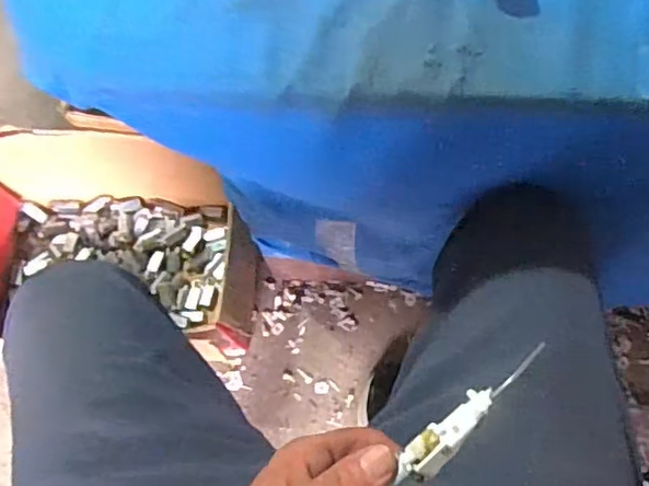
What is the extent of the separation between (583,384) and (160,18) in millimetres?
393

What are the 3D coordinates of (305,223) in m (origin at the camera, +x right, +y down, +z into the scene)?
(-0.018, -0.021, 0.732)

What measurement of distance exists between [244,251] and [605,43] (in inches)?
22.34

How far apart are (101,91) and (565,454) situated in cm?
40.3

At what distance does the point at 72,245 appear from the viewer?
106.3 cm

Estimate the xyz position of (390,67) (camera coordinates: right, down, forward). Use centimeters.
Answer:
(4.5, -11.6, 42.8)

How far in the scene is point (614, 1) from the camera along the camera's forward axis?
43.2cm

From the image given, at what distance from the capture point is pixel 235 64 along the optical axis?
1.454 feet

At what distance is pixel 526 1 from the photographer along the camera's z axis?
1.434ft

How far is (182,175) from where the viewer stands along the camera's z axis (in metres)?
1.089

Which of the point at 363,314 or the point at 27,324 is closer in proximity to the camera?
the point at 27,324

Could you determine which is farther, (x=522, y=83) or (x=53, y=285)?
(x=53, y=285)

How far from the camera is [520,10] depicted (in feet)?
1.427

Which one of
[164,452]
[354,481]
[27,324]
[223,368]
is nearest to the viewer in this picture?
[354,481]

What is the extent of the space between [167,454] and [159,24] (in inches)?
11.47

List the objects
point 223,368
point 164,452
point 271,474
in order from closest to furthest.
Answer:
point 271,474
point 164,452
point 223,368

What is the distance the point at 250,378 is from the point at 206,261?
0.197 metres

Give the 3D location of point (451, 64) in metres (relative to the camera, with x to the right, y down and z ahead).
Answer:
(0.085, -0.118, 0.423)

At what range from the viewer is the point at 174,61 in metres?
0.453

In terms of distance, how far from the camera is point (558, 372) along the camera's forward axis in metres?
0.462

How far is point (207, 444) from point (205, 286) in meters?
0.571

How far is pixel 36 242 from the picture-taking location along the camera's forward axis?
1.096 metres

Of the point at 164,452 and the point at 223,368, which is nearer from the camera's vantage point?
the point at 164,452
